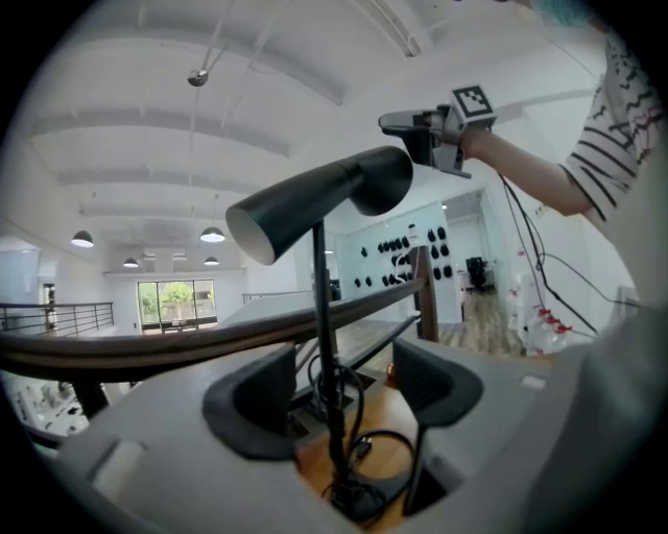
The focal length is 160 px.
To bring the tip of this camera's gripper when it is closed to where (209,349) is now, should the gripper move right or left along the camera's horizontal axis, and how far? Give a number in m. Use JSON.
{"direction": "left", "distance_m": 0.245}

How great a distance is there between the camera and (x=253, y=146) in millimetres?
2285

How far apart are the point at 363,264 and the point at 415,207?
74.59 inches

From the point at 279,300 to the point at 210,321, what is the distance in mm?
5671

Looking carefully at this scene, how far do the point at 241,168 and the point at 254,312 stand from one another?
323.3 cm

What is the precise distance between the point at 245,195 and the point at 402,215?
3.931 meters

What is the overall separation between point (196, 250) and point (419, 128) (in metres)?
7.227

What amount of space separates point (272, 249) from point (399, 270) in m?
3.689

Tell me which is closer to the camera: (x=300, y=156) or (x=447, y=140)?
(x=447, y=140)

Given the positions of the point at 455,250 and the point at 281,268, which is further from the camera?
the point at 455,250

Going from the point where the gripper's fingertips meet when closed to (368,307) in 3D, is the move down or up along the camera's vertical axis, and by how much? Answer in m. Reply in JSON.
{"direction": "down", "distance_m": 0.109}

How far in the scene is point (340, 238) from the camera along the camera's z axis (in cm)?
434.0

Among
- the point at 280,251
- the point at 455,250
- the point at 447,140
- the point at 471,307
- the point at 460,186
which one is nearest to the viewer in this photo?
the point at 280,251

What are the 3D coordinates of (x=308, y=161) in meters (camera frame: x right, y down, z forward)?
(-0.534, -1.756, 2.374)

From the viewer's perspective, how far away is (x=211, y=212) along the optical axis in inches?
151.89

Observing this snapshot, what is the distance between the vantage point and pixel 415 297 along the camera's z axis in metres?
1.077

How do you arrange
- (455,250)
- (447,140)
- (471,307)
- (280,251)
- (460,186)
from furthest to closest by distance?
(455,250)
(471,307)
(460,186)
(447,140)
(280,251)

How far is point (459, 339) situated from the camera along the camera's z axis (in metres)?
1.933

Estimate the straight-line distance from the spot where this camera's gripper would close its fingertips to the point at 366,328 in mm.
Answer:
3587

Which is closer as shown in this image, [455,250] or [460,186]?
[460,186]

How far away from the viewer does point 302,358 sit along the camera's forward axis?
70.68 inches

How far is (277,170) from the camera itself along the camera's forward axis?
3263 mm

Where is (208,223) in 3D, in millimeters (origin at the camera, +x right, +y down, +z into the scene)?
(-4243, -1313, 4142)

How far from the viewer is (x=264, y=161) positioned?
9.400ft

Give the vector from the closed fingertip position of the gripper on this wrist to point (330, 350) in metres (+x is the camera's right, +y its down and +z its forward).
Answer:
(-0.016, 0.023, 0.018)

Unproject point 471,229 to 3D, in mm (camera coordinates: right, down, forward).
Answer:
(5070, -1330, 4995)

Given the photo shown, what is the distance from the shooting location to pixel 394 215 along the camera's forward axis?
3.430 meters
